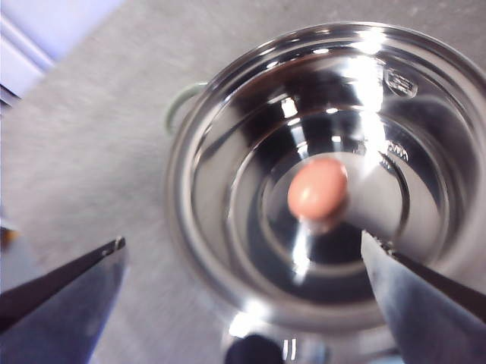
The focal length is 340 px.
- If I crop the image to keep only what lies right of the gripper, will the egg located at (318,190) still be in the crop?
- yes
- If the wrist rolled 180 degrees so the camera is upside down, would the steamer show up to the left or right of the egg located at (318,190)?
- right
